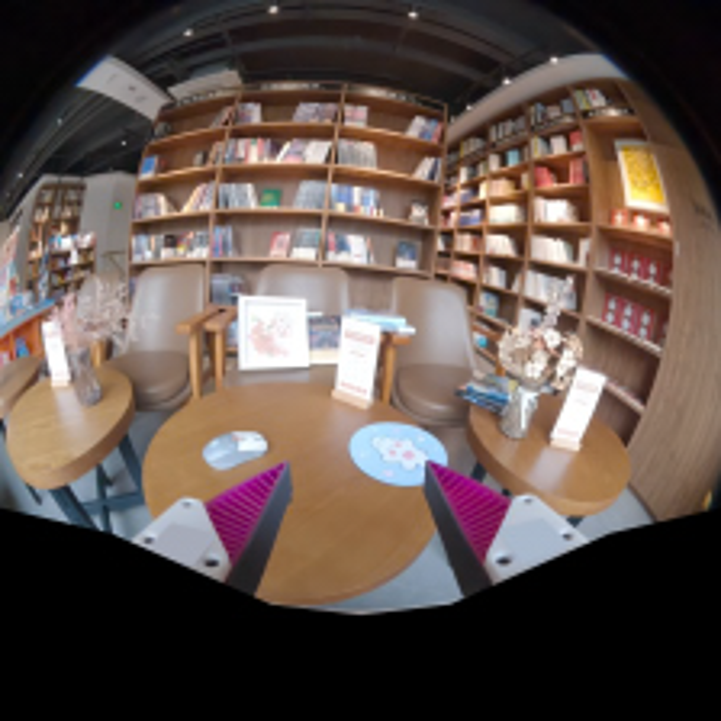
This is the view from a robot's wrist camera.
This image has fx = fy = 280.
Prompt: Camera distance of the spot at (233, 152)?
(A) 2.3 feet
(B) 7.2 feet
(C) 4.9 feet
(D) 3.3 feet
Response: C

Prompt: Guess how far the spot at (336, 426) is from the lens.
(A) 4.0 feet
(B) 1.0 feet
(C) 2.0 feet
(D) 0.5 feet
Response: C

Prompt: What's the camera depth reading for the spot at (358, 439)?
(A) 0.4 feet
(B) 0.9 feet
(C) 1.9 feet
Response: C

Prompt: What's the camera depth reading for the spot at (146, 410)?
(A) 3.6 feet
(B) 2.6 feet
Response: B

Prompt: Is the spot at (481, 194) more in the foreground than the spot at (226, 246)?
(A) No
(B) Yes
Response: A

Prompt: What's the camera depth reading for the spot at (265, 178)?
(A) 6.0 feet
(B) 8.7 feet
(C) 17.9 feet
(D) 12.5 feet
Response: A

